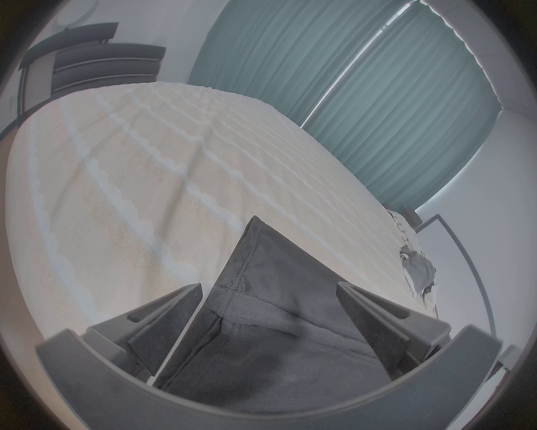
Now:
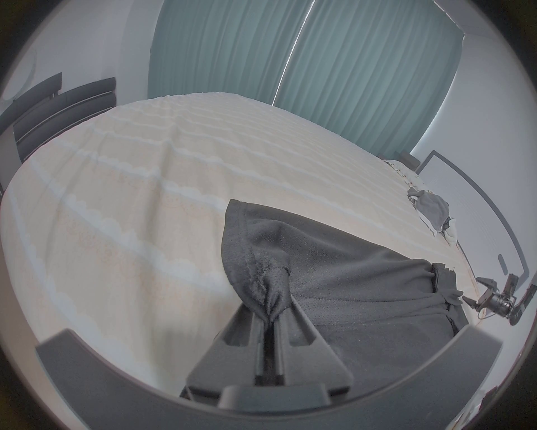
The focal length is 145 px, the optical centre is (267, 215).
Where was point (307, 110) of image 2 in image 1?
[332, 142]
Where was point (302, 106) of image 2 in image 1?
[328, 137]
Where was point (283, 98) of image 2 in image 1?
[313, 123]
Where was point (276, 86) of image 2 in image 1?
[310, 110]
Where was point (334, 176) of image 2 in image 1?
[337, 218]
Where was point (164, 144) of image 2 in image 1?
[195, 141]
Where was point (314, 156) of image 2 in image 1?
[325, 193]
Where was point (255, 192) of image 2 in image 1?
[264, 217]
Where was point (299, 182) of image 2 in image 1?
[305, 217]
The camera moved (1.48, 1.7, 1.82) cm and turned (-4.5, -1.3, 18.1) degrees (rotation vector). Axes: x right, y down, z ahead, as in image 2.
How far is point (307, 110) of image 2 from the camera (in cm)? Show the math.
In image 1: (332, 142)
Lens distortion: too large to triangulate
Estimated depth ≈ 124.7 cm
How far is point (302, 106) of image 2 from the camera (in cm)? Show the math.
In image 1: (328, 137)
Lens distortion: too large to triangulate
Estimated depth ≈ 122.8 cm
